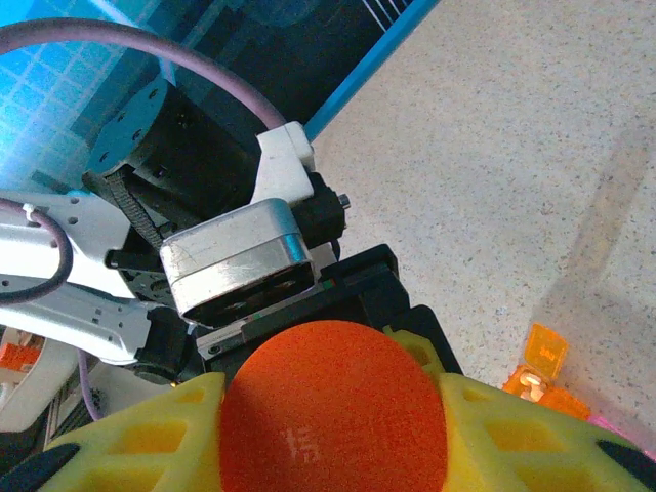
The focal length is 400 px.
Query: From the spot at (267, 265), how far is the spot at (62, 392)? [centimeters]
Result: Looks like 98.3 centimeters.
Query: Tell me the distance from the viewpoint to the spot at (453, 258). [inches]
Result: Looks like 16.7 inches.
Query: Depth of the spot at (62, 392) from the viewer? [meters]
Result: Approximately 0.861 meters.
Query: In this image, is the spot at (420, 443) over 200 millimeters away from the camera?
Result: no
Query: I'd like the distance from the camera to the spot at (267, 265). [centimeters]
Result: Around 11.5 centimeters.
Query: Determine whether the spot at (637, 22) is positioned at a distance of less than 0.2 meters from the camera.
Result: no
